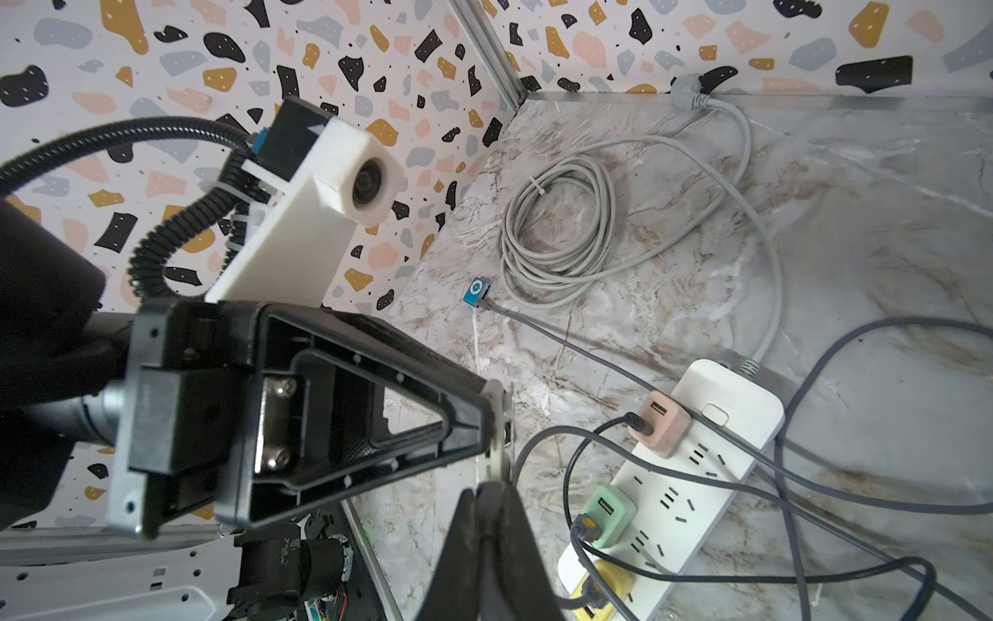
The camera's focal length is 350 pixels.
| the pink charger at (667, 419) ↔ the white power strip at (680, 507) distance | 2.9 inches |
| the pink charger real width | 1.6 inches |
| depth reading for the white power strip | 11.1 inches |
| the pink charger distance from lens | 10.6 inches |
